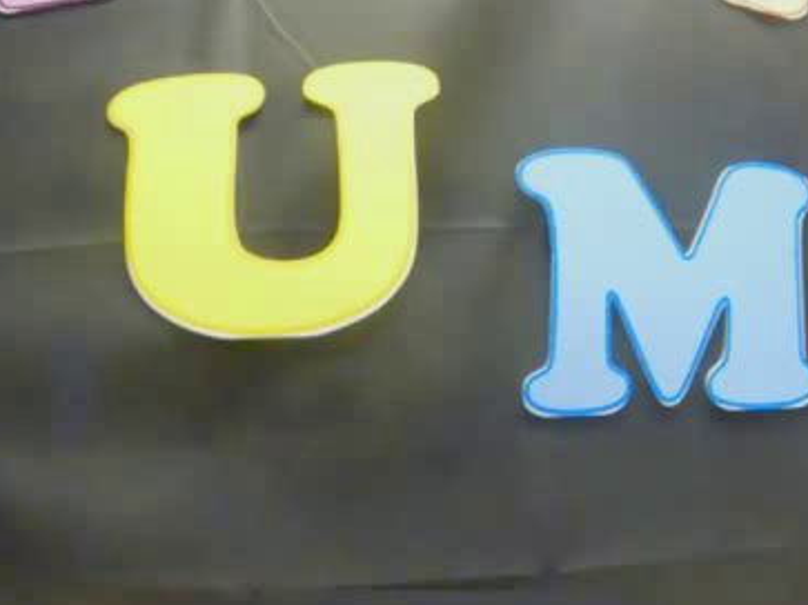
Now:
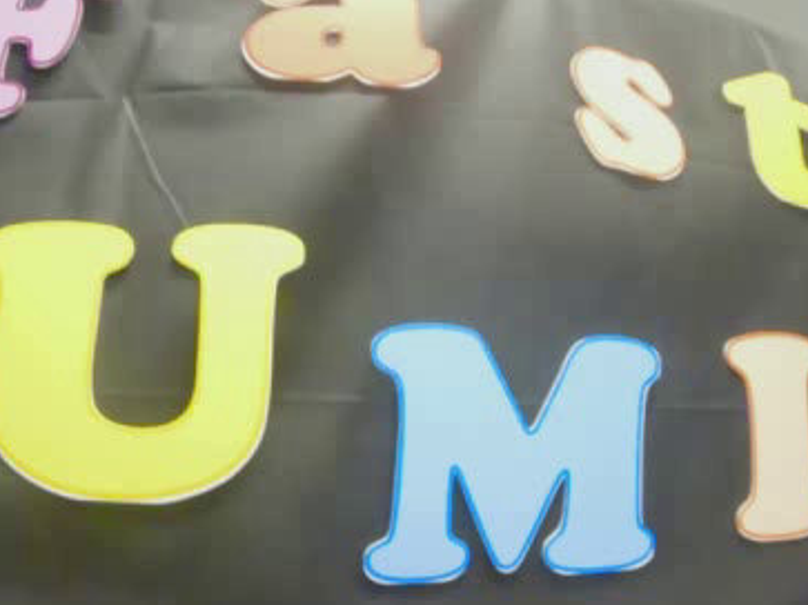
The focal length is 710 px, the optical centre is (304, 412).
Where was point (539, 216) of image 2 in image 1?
[672, 49]
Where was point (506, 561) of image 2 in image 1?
[669, 393]
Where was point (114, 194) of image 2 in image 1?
[237, 47]
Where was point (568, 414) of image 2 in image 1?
[724, 240]
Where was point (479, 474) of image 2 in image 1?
[637, 300]
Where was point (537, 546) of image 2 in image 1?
[700, 377]
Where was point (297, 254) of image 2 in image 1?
[431, 86]
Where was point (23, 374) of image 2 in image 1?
[164, 220]
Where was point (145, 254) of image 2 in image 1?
[276, 97]
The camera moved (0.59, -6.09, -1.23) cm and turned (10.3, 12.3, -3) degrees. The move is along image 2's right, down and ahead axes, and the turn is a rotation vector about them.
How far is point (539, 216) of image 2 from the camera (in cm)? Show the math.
In image 1: (672, 49)
Lens distortion: too large to triangulate
Depth ≈ 80.0 cm
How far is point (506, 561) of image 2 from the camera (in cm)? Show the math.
In image 1: (669, 393)
Lens distortion: too large to triangulate
Depth ≈ 75.4 cm
